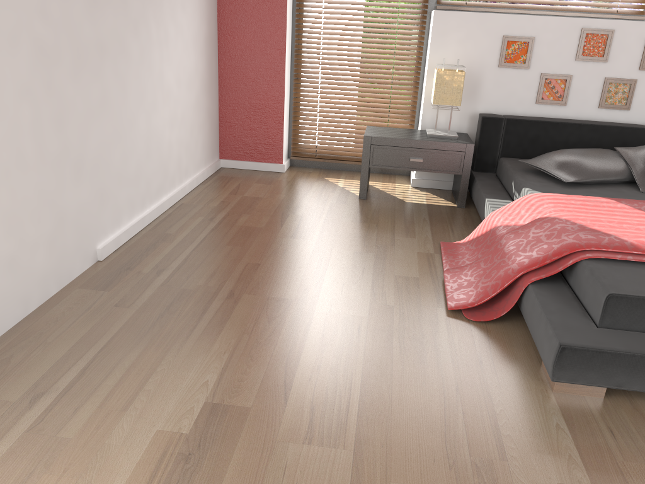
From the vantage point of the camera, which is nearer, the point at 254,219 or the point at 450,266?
the point at 450,266

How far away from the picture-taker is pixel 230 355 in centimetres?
192

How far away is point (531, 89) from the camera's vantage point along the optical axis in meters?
3.77

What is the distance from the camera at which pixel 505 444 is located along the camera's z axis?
1.58 meters

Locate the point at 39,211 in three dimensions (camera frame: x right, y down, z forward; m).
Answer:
(-1.07, -0.12, 2.12)

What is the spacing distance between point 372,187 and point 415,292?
66.1 inches

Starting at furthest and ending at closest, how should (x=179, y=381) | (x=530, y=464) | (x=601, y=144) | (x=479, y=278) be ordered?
(x=601, y=144) > (x=479, y=278) > (x=179, y=381) > (x=530, y=464)

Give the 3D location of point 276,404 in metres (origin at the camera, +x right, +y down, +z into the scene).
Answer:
(-0.14, 0.49, 1.69)

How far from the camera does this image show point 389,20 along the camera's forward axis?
399 centimetres

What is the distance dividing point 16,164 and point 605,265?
7.02 feet

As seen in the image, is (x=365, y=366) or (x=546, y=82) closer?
(x=365, y=366)

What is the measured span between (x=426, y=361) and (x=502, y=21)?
264 cm

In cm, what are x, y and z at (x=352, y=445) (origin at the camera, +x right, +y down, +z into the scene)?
(8, 56, 154)

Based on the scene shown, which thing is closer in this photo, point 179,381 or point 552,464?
point 552,464

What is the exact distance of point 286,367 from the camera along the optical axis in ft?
6.15

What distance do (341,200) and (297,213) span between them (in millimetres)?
431

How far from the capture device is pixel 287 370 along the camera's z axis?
185cm

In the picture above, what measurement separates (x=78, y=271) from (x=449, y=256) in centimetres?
175

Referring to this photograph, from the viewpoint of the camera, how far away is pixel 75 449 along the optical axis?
147 centimetres

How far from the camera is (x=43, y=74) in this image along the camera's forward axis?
6.76 ft

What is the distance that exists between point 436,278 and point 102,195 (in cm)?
160

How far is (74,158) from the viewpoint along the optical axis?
2316 mm

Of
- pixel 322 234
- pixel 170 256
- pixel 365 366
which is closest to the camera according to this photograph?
pixel 365 366
